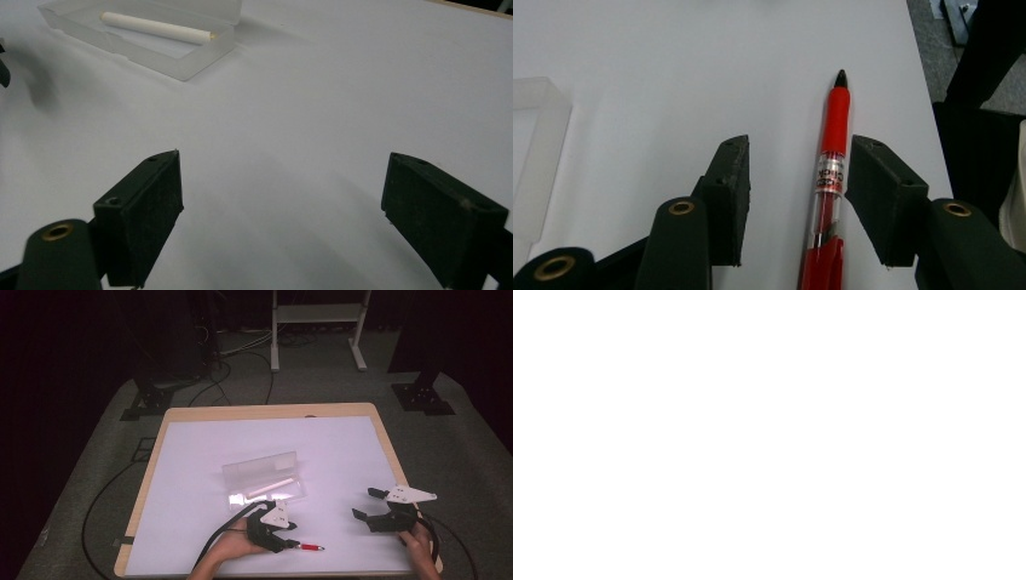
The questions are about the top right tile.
Prompt: What's the camera's distance to the red pen @ column 832, row 180?
Options: 5 inches | 3 inches
Response: 5 inches

Prompt: In this picture, how far from the camera is the case @ column 532, row 145?
Options: 2 inches | 3 inches | 1 inch | 5 inches
Response: 5 inches

Prompt: distance camera the spot at pixel column 809, row 280
Options: 4 inches | 9 inches
Response: 4 inches

Prompt: How far is the spot at pixel column 809, row 150 from me, looking through this camera?
Options: 10 inches | 6 inches | 28 inches | 16 inches
Response: 6 inches

Prompt: ok so the spot at pixel column 657, row 108 and the spot at pixel column 1002, row 102, which one is further away from the camera in this shot
Options: the spot at pixel column 1002, row 102 | the spot at pixel column 657, row 108
Response: the spot at pixel column 1002, row 102

